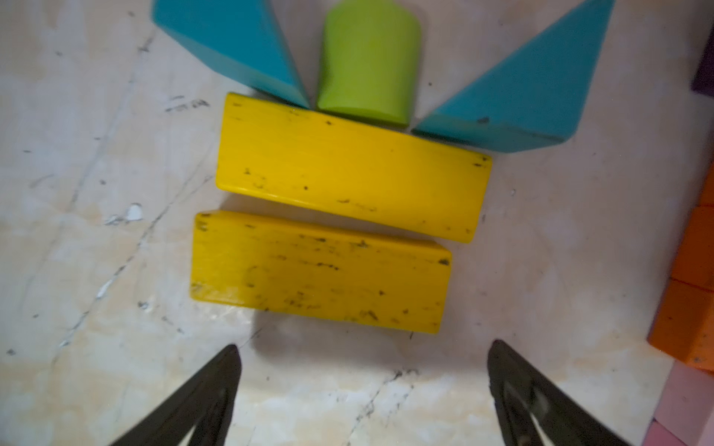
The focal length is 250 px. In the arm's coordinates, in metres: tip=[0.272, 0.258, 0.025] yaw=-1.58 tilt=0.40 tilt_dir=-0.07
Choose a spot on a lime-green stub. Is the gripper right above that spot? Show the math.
Lime-green stub: pixel (368, 58)
Spot straight below the gripper: (359, 344)
Error right in the picture ~ 0.001 m
Error up in the picture ~ 0.099 m
Picture right, in the arm's axes = (cos(yaw), sin(yaw)) = (cos(-1.58), sin(-1.58)) = (-0.009, -1.000)
Picture up, in the arm's axes = (-sin(yaw), cos(yaw)) = (1.000, -0.009)
Move = error right * picture right + error up * picture up = 0.001 * (-0.009, -1.000) + 0.099 * (1.000, -0.009) = (0.099, -0.002) m
Goal = tip + move = (0.272, 0.258) + (0.099, -0.002) = (0.371, 0.256) m
Length of the move = sqrt(0.099**2 + (-0.002)**2) = 0.099 m
Lined up (within 0.02 m)? 0.099 >= 0.02, so no
